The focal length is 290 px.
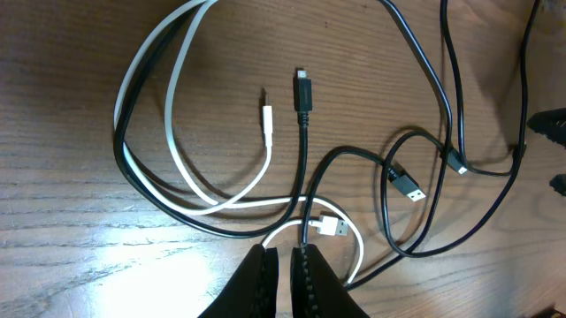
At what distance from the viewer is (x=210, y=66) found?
16.4cm

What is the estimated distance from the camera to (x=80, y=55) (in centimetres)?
13.6

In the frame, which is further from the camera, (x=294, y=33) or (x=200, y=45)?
(x=294, y=33)

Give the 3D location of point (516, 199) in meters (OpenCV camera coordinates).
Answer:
(0.294, 0.051, 0.361)

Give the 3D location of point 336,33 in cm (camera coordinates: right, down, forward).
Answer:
(3.6, -8.9, 20.1)

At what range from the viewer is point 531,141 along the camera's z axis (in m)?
0.356

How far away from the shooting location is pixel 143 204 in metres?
0.158

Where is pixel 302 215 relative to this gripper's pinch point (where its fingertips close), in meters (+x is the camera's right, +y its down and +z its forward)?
(0.013, 0.007, 0.114)

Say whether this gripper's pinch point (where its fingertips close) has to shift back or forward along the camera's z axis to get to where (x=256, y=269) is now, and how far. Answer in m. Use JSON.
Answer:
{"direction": "back", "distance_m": 0.020}

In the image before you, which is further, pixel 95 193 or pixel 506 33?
pixel 506 33

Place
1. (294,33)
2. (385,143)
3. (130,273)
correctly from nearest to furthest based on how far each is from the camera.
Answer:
(130,273) → (294,33) → (385,143)

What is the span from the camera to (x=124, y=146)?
0.149 meters

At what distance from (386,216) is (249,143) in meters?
0.135

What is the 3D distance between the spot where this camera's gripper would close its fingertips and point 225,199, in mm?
93

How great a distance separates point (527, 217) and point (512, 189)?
0.067 m

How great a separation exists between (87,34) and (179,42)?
4.2cm

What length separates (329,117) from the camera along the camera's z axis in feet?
0.682

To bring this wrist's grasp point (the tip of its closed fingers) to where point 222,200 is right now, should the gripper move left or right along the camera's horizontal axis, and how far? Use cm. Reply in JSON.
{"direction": "left", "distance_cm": 3.8}

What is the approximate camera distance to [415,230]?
27.3 cm

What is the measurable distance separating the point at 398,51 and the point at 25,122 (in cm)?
24.3

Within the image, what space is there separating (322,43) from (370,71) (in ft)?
0.158

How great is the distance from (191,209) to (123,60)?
0.088 m

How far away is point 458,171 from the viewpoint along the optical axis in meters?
0.291

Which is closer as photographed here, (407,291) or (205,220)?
(205,220)

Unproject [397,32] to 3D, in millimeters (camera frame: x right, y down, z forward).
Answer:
(89, -101, 227)

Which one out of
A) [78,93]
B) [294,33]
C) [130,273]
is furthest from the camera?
[294,33]

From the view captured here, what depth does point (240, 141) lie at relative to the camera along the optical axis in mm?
179
